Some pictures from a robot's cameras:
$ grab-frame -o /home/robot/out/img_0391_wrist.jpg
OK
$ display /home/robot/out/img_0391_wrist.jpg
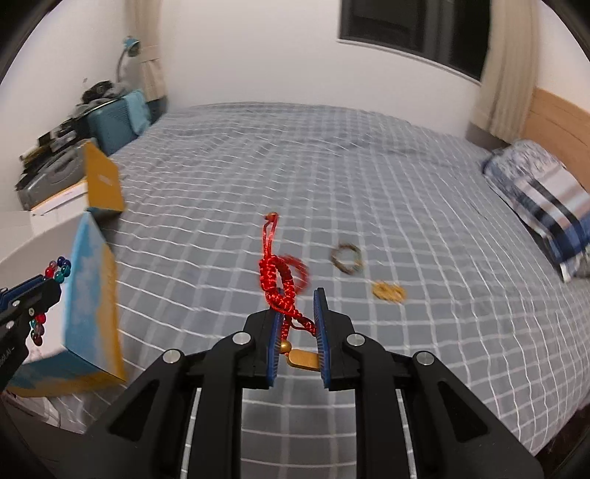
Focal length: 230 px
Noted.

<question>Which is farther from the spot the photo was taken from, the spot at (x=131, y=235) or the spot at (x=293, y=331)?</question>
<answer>The spot at (x=131, y=235).</answer>
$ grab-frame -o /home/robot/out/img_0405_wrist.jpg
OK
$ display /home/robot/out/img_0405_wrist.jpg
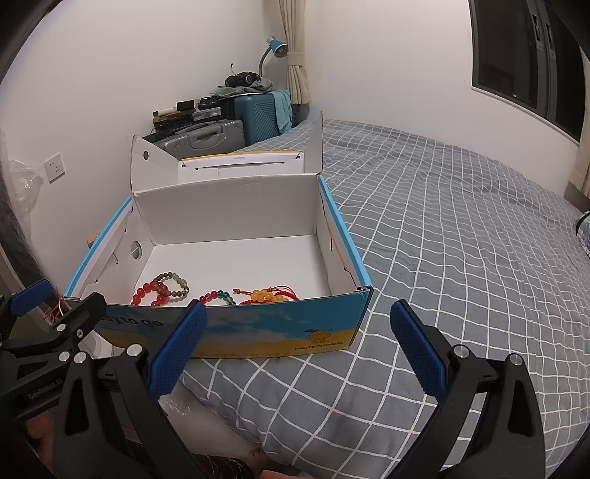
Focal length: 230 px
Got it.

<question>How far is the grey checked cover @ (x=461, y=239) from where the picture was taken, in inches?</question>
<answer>16.9 inches.</answer>
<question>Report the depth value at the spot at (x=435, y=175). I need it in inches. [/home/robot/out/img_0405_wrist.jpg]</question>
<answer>30.3 inches.</answer>
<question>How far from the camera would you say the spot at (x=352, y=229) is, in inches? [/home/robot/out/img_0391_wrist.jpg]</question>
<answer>16.8 inches.</answer>
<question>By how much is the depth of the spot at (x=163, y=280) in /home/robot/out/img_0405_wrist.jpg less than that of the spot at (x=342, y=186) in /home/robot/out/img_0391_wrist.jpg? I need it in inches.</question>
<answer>9.5 inches.</answer>
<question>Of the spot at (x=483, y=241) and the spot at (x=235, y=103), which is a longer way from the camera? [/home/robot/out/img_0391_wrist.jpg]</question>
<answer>The spot at (x=235, y=103).</answer>
